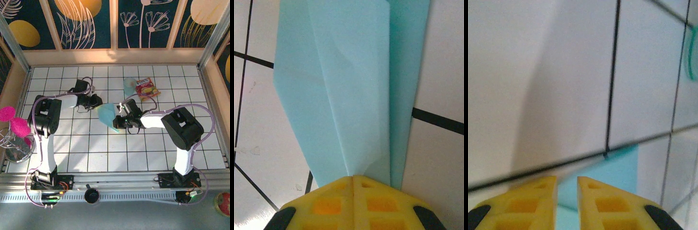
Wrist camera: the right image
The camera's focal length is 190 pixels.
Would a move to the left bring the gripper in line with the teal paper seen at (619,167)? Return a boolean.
False
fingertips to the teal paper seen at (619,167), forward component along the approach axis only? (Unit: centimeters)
Something like 3.3cm.
